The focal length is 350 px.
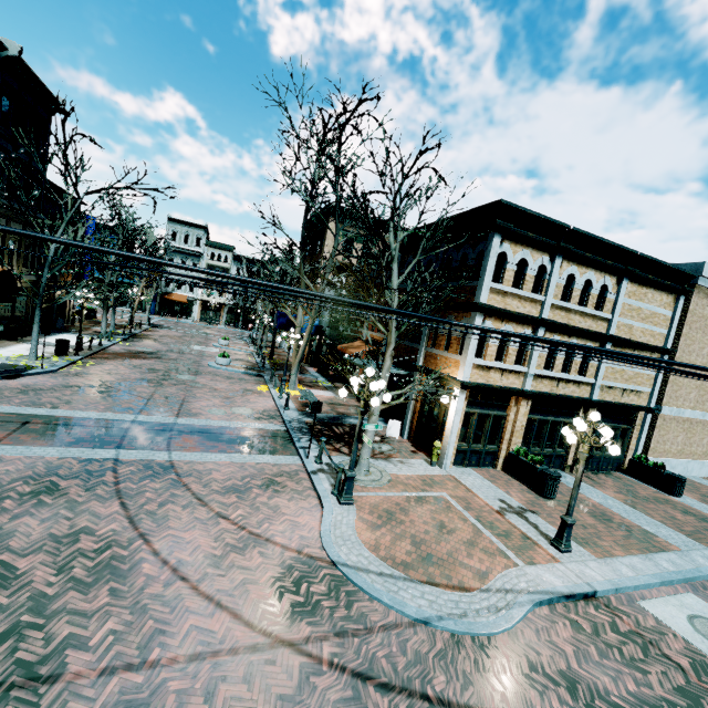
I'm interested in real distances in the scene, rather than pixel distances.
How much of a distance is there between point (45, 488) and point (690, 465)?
2725 cm

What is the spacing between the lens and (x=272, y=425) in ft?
48.5

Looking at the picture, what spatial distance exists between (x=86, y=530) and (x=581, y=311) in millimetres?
17126

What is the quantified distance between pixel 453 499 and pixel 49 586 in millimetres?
9522

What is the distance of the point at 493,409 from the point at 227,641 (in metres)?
11.6

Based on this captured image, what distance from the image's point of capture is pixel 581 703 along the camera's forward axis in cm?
532

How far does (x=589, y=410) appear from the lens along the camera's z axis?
15328mm

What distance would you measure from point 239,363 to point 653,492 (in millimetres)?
25180

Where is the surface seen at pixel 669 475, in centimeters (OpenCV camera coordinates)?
(1356, 520, 1520)

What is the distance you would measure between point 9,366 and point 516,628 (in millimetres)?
20565

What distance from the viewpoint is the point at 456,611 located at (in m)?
6.58

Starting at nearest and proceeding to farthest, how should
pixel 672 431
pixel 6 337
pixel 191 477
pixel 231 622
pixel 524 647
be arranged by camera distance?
pixel 231 622
pixel 524 647
pixel 191 477
pixel 672 431
pixel 6 337

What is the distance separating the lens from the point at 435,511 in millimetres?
9945

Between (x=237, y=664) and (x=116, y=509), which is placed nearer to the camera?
(x=237, y=664)

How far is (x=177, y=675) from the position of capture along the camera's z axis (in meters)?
4.66

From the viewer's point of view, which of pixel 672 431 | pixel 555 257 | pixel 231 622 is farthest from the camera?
pixel 672 431

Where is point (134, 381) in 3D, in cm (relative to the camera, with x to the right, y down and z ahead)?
(-1074, 133, 1731)

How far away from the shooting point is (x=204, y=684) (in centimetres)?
462

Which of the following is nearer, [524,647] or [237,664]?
[237,664]

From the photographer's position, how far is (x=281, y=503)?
29.8 feet

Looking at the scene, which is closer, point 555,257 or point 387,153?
point 387,153

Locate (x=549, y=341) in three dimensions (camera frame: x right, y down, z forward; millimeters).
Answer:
(1106, -72, 2006)

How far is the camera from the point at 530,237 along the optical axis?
41.9 feet
